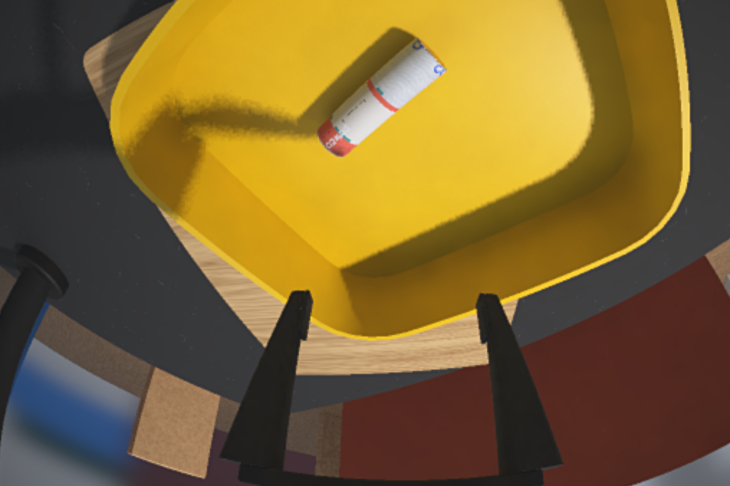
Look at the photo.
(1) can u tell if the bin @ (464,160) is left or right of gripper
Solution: Going by the photo, right.
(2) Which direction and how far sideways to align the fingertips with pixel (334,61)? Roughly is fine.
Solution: Probably 3 cm left.
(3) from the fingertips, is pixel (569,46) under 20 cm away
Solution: yes
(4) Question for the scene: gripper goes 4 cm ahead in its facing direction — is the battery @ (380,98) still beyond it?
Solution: yes
